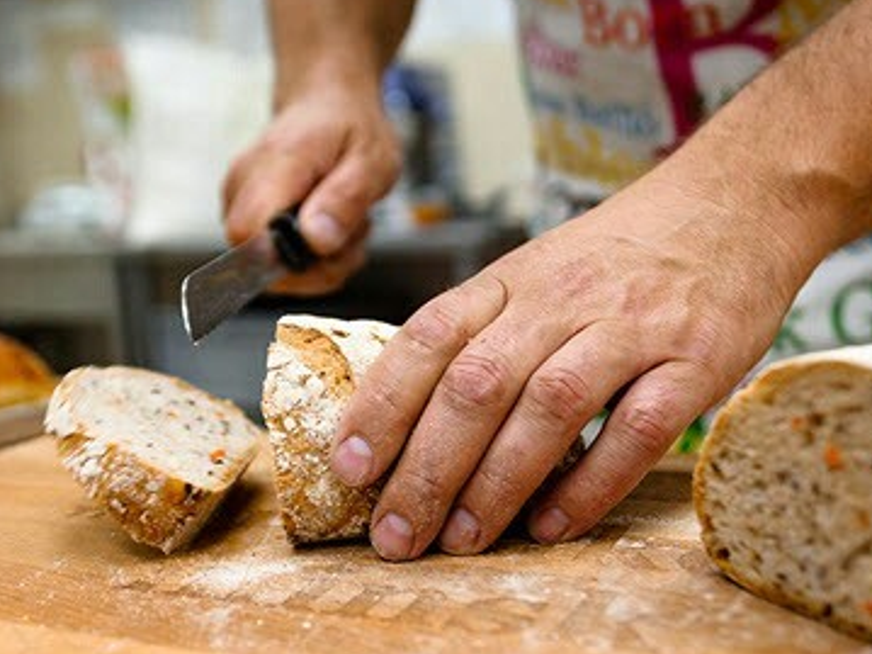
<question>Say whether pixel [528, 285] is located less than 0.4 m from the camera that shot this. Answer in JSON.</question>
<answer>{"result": false}</answer>
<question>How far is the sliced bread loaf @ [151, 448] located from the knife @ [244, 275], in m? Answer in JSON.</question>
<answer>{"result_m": 0.142}</answer>
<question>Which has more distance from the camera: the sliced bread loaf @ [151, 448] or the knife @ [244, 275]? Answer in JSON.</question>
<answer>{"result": "knife"}</answer>
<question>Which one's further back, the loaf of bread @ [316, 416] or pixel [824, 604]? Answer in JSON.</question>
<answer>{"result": "loaf of bread @ [316, 416]"}</answer>
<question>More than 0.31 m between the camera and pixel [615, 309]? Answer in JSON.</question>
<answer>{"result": true}</answer>
